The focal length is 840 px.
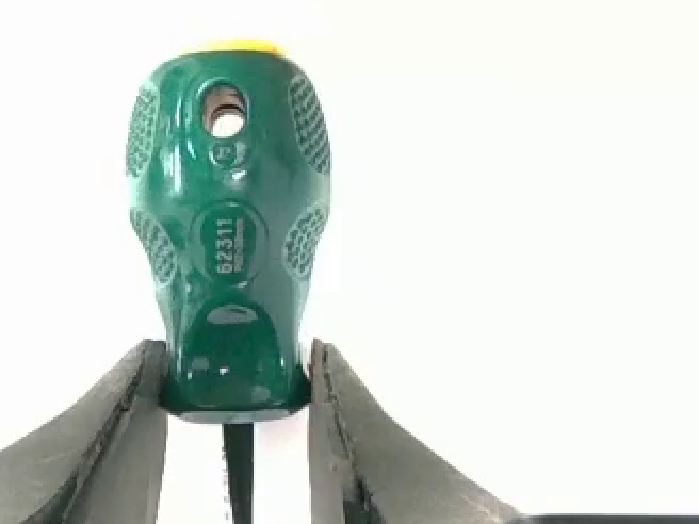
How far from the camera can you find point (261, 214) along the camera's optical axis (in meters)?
0.12

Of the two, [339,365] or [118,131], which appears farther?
[118,131]

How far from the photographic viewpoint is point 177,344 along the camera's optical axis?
124 millimetres

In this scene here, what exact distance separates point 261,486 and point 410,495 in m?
0.08

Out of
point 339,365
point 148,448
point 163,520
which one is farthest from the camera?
point 163,520

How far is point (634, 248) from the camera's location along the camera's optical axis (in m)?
0.16

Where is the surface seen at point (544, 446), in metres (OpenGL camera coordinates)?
(0.037, -0.035, -0.162)

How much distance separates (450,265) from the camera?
0.528 feet

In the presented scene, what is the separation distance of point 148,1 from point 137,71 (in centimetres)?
1.4

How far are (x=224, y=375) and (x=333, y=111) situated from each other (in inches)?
2.35

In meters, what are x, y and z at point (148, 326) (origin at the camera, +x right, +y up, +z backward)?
(-0.038, -0.012, -0.155)

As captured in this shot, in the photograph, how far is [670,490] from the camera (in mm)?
164

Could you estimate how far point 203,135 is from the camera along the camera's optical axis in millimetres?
122

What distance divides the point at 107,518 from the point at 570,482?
104mm

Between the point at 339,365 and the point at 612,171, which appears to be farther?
the point at 612,171

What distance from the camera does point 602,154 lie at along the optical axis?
0.16 m

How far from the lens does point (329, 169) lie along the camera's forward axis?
13.2cm

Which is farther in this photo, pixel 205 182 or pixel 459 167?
pixel 459 167

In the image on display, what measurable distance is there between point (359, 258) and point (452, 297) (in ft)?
0.06

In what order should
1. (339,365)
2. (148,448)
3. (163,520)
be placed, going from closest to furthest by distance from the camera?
1. (148,448)
2. (339,365)
3. (163,520)

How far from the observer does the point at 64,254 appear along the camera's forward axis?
6.06 inches

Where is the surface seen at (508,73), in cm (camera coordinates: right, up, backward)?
(3.0, 3.6, -16.3)

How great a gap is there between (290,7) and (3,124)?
5.9 cm
